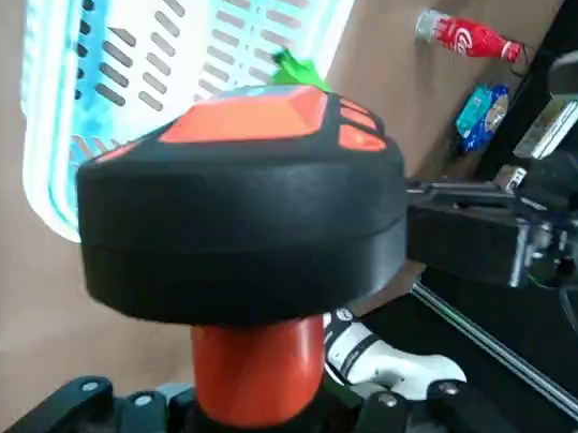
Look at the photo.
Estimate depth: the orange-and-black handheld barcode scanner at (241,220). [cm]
6.8

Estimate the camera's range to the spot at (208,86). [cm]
49.7

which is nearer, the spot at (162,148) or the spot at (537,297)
spot at (162,148)

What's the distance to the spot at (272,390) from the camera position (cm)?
9.6

